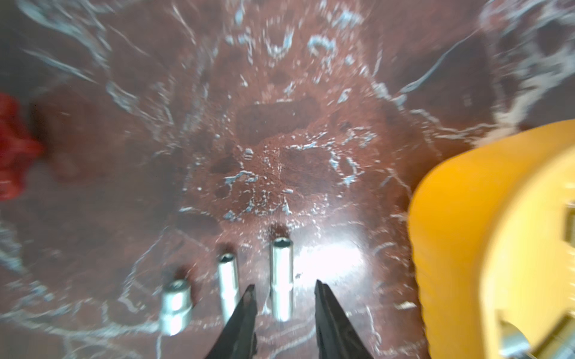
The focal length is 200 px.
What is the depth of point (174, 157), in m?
0.122
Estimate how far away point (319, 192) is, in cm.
13.4
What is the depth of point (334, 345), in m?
0.066
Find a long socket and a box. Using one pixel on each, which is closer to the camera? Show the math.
Long socket: at (281, 277), depth: about 12.8 cm
Box: at (466, 232), depth: about 8.8 cm
Depths: 8.8 < 12.8
Closer to the camera: box
